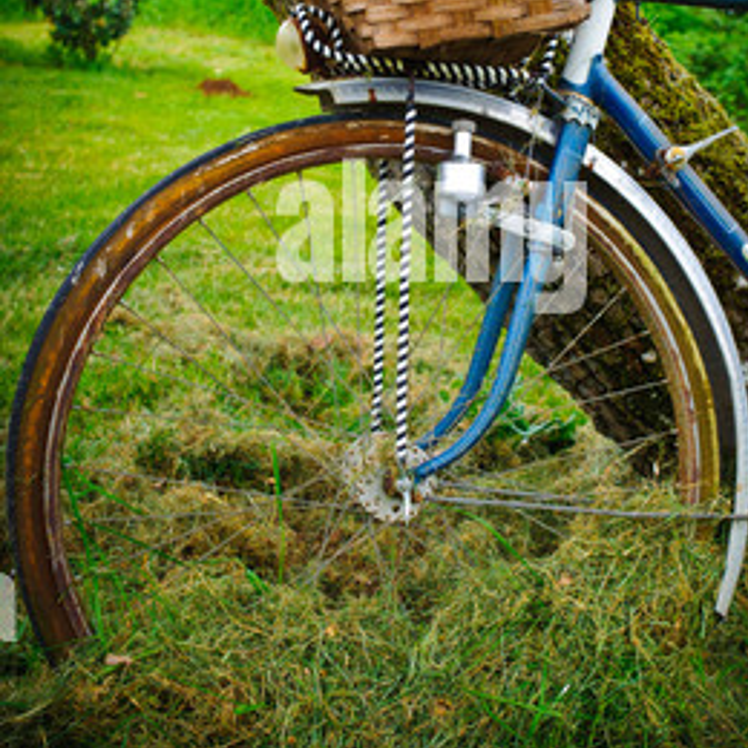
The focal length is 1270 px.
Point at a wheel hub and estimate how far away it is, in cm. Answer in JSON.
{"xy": [381, 479], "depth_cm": 124.6}
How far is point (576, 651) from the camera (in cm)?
123.4
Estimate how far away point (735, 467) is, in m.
1.358
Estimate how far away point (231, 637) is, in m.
1.224
